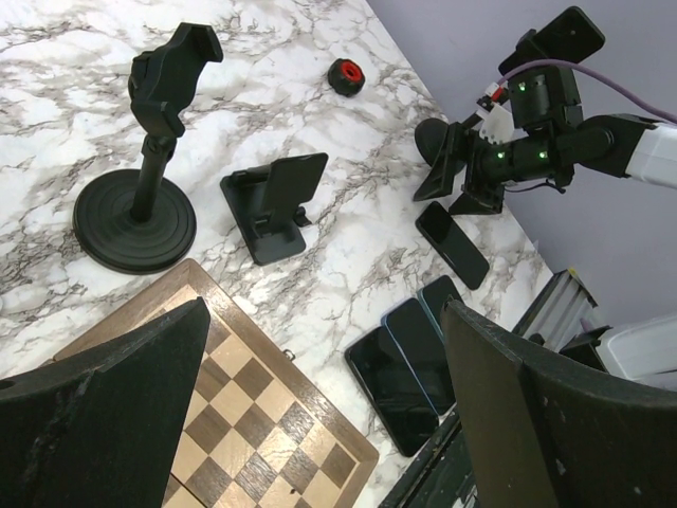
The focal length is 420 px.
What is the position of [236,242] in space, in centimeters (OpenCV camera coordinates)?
(-11.9, -1.8, 47.0)

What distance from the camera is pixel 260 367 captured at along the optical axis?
40.8cm

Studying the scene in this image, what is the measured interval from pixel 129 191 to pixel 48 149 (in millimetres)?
86

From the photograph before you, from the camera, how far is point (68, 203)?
0.39 meters

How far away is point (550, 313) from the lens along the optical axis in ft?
2.41

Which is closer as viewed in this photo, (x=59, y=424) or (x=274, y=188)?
(x=59, y=424)

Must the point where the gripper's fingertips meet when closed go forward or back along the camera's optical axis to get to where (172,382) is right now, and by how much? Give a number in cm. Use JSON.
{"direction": "back", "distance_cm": 3.0}

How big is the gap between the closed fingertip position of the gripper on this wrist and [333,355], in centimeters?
34.6

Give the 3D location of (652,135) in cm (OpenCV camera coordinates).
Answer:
(31.0, -12.3, 40.9)

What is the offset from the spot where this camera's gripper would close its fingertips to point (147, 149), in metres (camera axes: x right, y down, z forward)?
(-0.138, -0.100, 0.158)

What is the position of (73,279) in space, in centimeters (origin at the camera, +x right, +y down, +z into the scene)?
(-24.3, 1.9, 37.2)

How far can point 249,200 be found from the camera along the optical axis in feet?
1.60

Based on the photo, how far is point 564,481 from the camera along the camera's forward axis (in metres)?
0.07

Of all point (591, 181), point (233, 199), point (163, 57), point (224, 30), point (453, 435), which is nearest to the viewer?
point (163, 57)

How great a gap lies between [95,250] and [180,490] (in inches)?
8.80

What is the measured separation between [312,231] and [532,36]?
0.42 meters

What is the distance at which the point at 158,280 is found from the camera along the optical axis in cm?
38.7

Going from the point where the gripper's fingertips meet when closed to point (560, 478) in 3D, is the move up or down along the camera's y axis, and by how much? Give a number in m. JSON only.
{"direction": "down", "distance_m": 0.019}

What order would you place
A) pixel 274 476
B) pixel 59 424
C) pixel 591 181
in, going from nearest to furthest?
1. pixel 59 424
2. pixel 274 476
3. pixel 591 181

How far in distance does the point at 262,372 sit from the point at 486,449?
33.0 centimetres

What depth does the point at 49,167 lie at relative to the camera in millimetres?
396

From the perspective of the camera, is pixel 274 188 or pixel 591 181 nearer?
pixel 274 188

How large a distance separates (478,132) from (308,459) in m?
0.47

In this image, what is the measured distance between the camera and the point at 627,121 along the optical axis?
42.2 cm

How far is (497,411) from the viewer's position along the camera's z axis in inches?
3.81

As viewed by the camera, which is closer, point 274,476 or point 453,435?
point 274,476

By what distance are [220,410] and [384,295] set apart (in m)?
0.26
